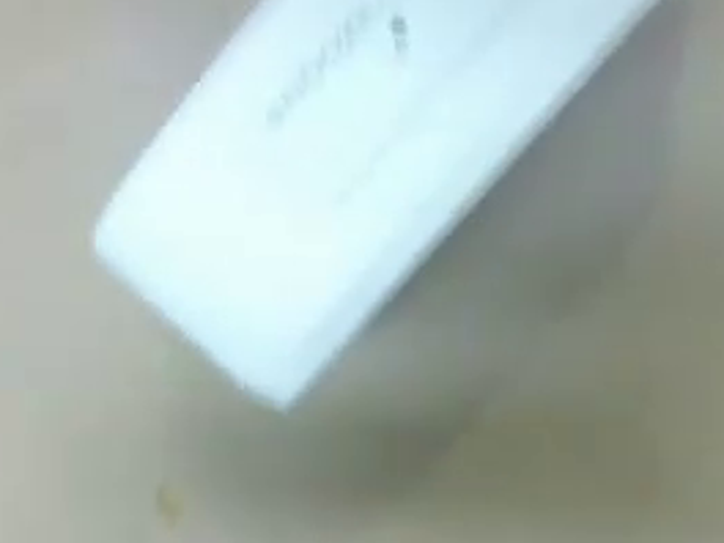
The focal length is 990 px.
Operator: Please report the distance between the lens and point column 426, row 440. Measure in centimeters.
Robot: ~24.2 cm
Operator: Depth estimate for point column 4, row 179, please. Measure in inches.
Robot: ~9.4 in
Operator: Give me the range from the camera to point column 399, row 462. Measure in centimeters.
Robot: ~24.4 cm
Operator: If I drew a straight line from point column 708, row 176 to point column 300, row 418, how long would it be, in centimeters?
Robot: ~11.6 cm
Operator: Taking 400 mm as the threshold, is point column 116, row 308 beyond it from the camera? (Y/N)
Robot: N
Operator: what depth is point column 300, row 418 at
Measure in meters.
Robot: ~0.244 m
